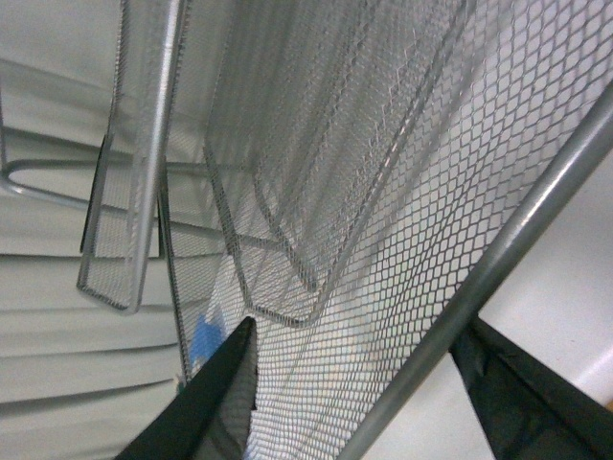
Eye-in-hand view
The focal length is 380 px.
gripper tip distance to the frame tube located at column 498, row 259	4 cm
